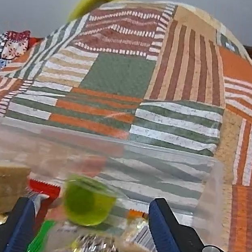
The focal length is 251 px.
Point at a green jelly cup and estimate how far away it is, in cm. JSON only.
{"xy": [86, 200], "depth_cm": 21.3}
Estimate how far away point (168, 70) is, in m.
0.40
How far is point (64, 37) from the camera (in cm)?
54.1
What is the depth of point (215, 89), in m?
0.36
